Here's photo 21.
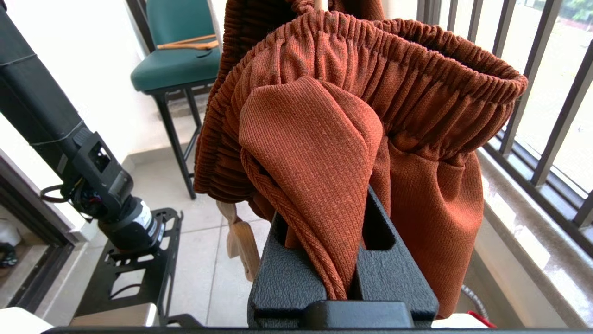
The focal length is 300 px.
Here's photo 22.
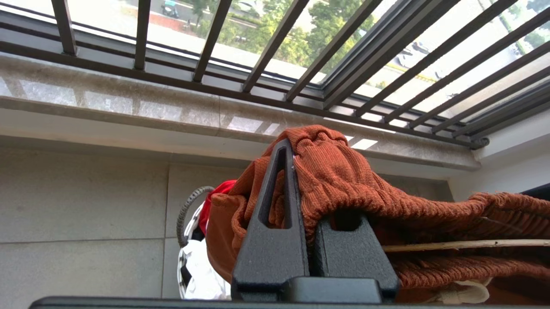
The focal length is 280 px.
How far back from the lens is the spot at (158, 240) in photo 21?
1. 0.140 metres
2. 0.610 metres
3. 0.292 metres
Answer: 2.
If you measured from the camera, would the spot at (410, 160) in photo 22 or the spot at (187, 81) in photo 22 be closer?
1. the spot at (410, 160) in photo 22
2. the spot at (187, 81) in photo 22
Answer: 2.
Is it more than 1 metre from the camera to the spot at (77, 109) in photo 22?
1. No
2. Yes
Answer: 1.
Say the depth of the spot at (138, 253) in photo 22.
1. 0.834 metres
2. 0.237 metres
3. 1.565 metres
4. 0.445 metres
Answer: 1.
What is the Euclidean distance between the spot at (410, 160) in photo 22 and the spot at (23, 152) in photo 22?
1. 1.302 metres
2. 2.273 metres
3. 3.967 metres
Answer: 1.
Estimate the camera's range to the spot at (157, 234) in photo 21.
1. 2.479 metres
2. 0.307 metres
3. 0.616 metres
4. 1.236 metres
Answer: 3.
